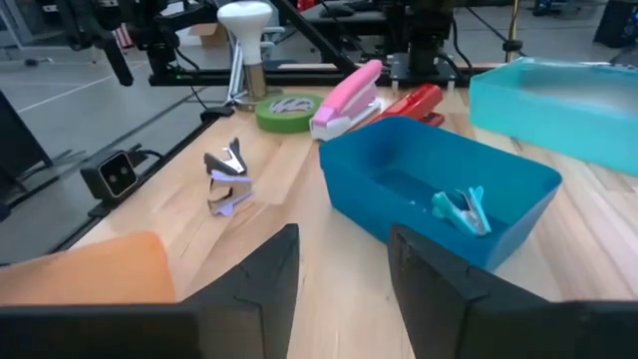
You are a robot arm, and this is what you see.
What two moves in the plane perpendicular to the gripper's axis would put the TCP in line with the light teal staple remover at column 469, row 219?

Right: 120 millimetres, down: 72 millimetres.

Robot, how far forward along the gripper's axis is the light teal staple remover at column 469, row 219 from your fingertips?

150 millimetres.

